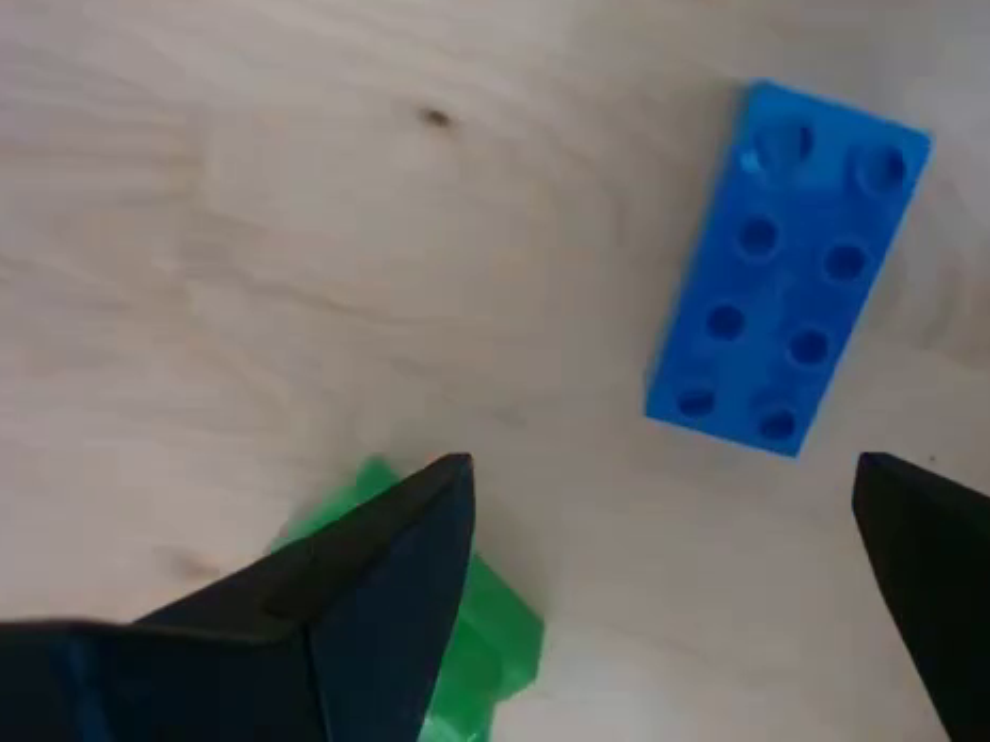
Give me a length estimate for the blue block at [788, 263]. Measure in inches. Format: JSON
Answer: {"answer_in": 2.4}
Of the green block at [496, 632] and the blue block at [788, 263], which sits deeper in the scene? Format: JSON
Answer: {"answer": "green block"}
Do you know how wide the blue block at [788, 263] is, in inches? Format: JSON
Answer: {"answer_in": 1.2}
